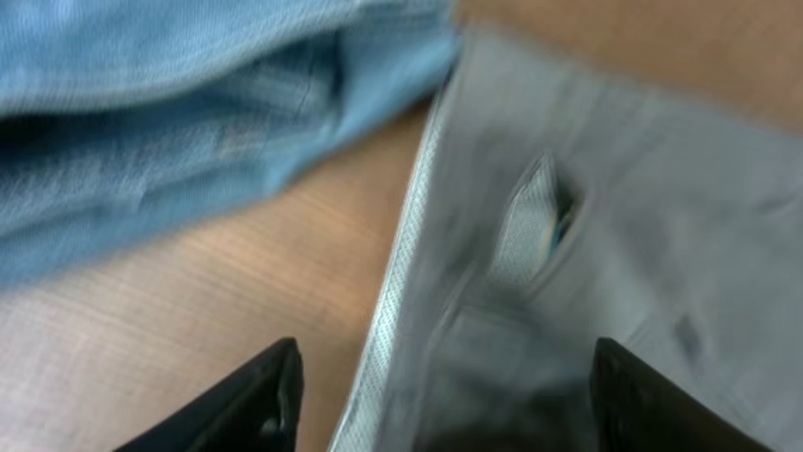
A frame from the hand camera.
**How far is the grey cloth at column 723, row 261 from the end effector fingertips? Roughly is fine.**
The grey cloth at column 723, row 261 is 184 millimetres away.

